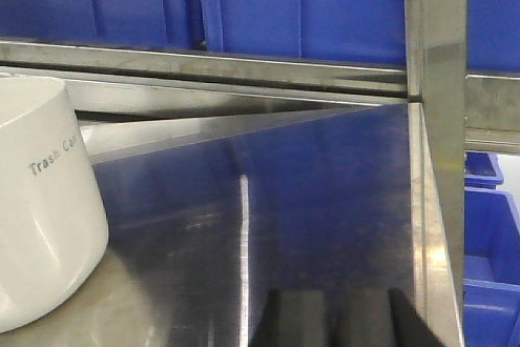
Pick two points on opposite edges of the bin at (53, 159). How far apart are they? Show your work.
Physical span ~ 14.6 cm
Edges: (53, 78), (53, 309)
Apparent span = 309 - 78 = 231 px
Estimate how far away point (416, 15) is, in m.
0.521
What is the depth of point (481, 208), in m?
1.274
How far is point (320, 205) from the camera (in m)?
0.388
